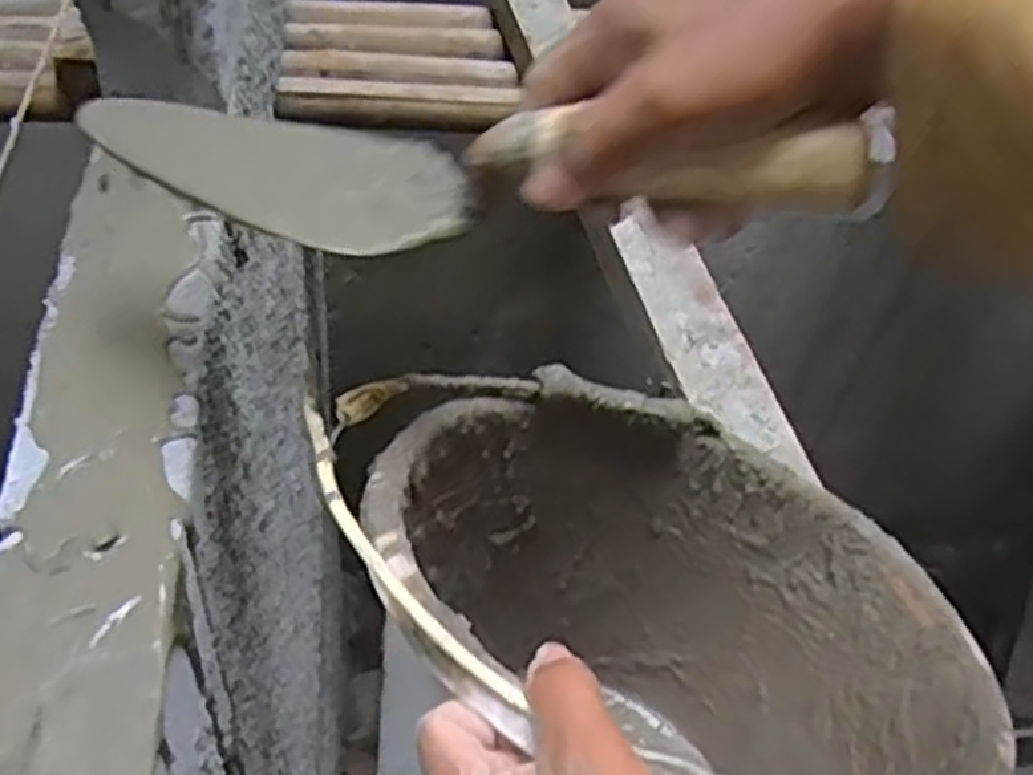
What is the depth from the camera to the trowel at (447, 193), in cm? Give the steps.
Opposite edges: (109, 153), (879, 168)
Physical size across the line of sight ≈ 28.8 cm
Size in the image = √((879 - 109)² + (168 - 153)²) = 770 px
Focal length ≈ 990 px
Depth = focal length · physical size / size in the image = 990 · 28.8 / 770 = 37.0 cm
